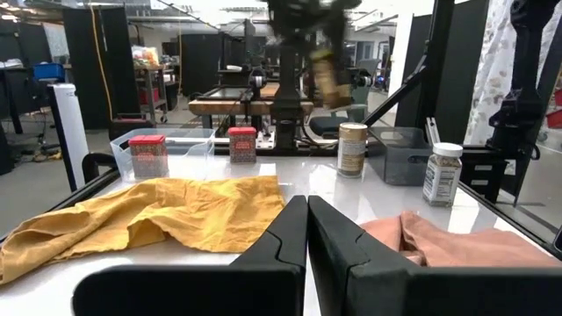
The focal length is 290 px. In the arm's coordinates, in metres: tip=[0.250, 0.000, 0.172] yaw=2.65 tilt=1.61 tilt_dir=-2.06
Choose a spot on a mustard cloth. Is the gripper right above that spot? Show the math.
Mustard cloth: pixel (215, 214)
Going straight down, the gripper lands: below the picture
Gap right in the picture ≈ -0.120 m
Gap up in the picture ≈ 0.308 m
Picture right, in the arm's axes = (cos(yaw), sin(yaw)) = (cos(2.65), sin(2.65)) = (-0.882, 0.472)
Picture up, in the arm's axes = (-sin(yaw), cos(yaw)) = (-0.472, -0.882)
Move = gap right * picture right + gap up * picture up = -0.120 * (-0.882, 0.472) + 0.308 * (-0.472, -0.882) = (-0.040, -0.328) m
Goal = tip + move = (0.250, 0.000) + (-0.040, -0.328) = (0.210, -0.328) m
Length of the move = sqrt((-0.040)^2 + (-0.328)^2) = 0.330 m
Lined up (within 0.02 m)? 0.330 >= 0.02, so no
